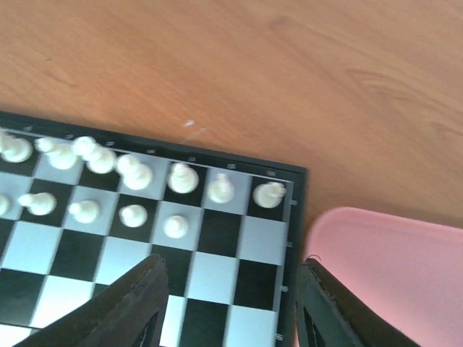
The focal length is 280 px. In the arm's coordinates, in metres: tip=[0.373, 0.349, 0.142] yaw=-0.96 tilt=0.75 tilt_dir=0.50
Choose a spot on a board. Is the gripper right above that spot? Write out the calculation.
Board: at (232, 267)
Going straight down, the gripper lands at: (220, 265)
Error right in the image ≈ 0.009 m
Error up in the image ≈ -0.001 m
Image right, in the arm's axes = (cos(yaw), sin(yaw)) = (cos(-0.96), sin(-0.96)) = (0.574, -0.819)
Image up, in the arm's axes = (-sin(yaw), cos(yaw)) = (0.819, 0.574)
Move = error right * image right + error up * image up = 0.009 * (0.574, -0.819) + (-0.001) * (0.819, 0.574) = (0.004, -0.008) m
Goal = tip + move = (0.373, 0.349) + (0.004, -0.008) = (0.377, 0.341) m
Distance to move = sqrt(0.004^2 + (-0.008)^2) = 0.009 m
Lined up (within 0.02 m)? 0.009 < 0.02, so yes
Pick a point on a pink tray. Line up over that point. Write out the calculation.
Pink tray: at (401, 264)
Going straight down, the gripper lands at: (220, 265)
Error right in the image ≈ 0.148 m
Error up in the image ≈ 0.001 m
Image right, in the arm's axes = (cos(yaw), sin(yaw)) = (cos(-0.96), sin(-0.96)) = (0.574, -0.819)
Image up, in the arm's axes = (-sin(yaw), cos(yaw)) = (0.819, 0.574)
Move = error right * image right + error up * image up = 0.148 * (0.574, -0.819) + 0.001 * (0.819, 0.574) = (0.086, -0.121) m
Goal = tip + move = (0.373, 0.349) + (0.086, -0.121) = (0.459, 0.228) m
Distance to move = sqrt(0.086^2 + (-0.121)^2) = 0.148 m
Lined up already (within 0.02 m)? 0.148 >= 0.02, so no
